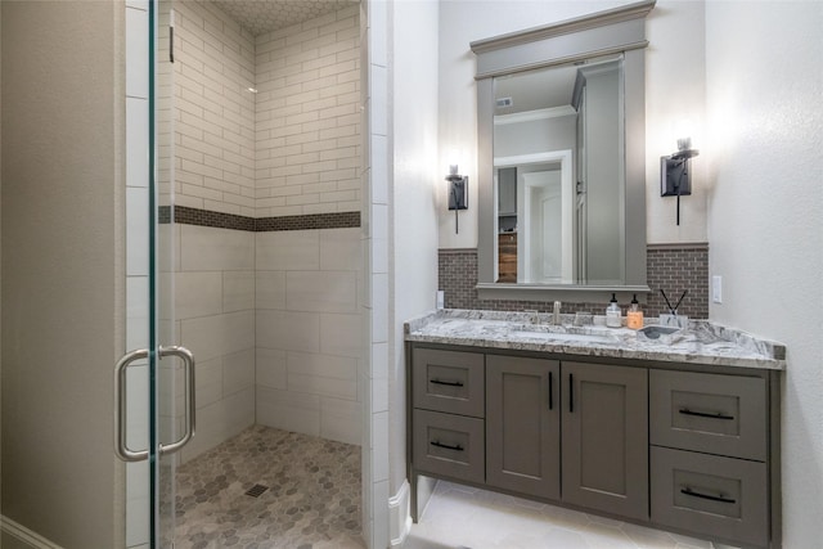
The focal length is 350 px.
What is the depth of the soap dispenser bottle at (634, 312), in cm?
187.6
